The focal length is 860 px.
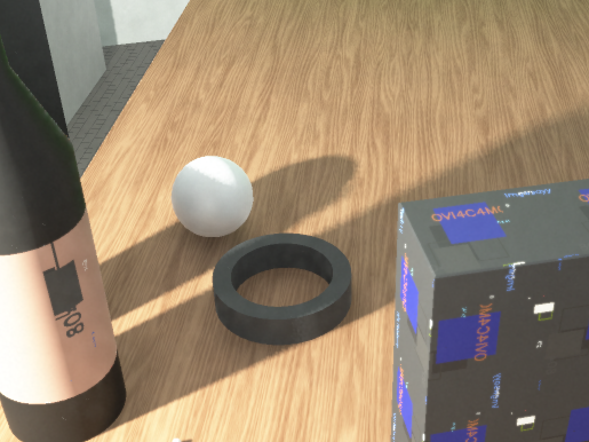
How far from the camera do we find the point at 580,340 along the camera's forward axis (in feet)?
1.285

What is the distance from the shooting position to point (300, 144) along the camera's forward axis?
33.39 inches

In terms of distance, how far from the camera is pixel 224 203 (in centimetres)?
68.5

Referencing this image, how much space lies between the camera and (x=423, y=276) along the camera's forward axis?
0.373m

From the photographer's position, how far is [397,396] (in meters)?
0.462

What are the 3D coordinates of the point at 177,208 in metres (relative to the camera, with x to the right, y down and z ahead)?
(-0.093, -0.010, 0.697)

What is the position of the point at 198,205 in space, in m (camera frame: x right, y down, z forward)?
(-0.075, -0.012, 0.684)

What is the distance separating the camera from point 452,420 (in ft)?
1.337

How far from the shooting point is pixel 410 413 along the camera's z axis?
17.16 inches

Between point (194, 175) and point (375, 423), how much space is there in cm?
25.2

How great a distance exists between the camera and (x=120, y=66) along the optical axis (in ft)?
8.765

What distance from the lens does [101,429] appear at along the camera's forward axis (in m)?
0.554

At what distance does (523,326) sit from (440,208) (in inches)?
2.57

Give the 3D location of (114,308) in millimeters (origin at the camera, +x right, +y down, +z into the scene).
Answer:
(-134, 66, 656)
